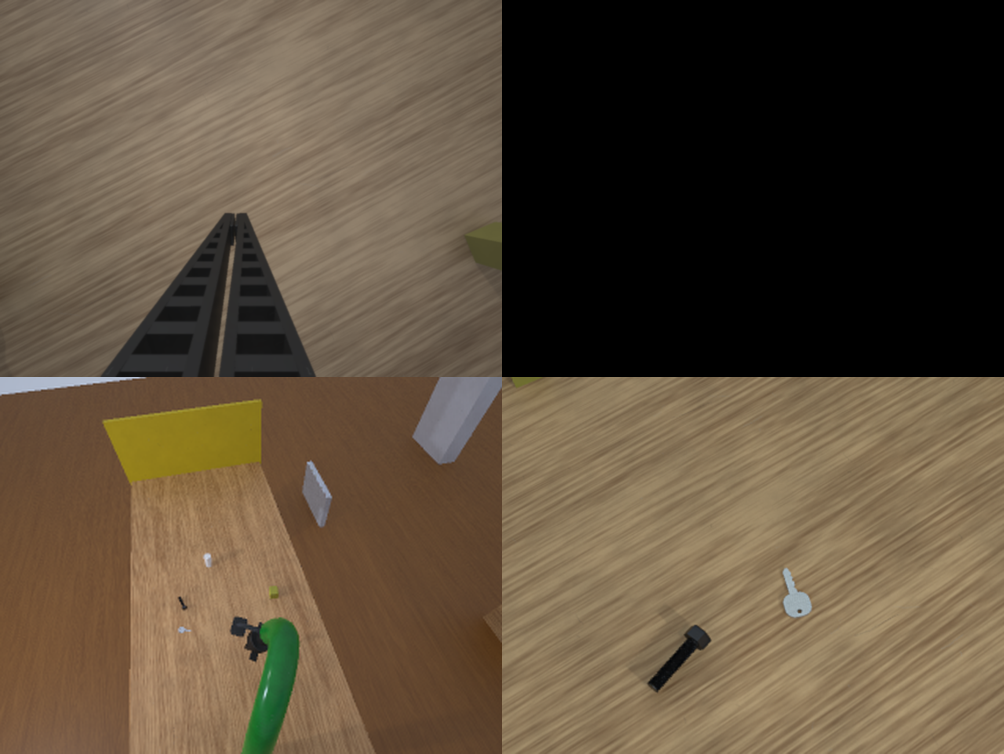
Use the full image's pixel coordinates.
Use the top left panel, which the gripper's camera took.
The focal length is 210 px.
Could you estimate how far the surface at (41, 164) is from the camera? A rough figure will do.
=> Around 21 cm
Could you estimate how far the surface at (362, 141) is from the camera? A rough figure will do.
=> Around 22 cm
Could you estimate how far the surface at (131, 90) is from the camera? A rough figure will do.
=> Around 22 cm
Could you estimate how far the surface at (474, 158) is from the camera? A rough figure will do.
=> Around 22 cm
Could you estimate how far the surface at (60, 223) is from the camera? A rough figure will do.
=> Around 21 cm
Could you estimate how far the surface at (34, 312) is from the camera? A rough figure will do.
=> Around 21 cm
